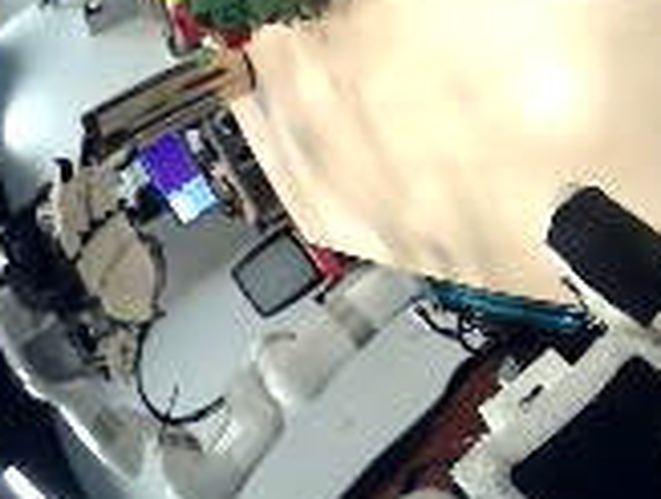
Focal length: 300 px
Seen from the camera, the point at (289, 148) lies at a depth of 23 in.
From the point at (500, 200) to the point at (362, 237) it is 13 in.
The point at (277, 403) sits 21 in from the camera.
Seen from the camera, the point at (395, 160) lies at a depth of 12 in.
Seen from the camera, the point at (500, 200) lies at a depth of 9 in.
The distance of the point at (289, 148) from the point at (277, 403) is about 18 in.
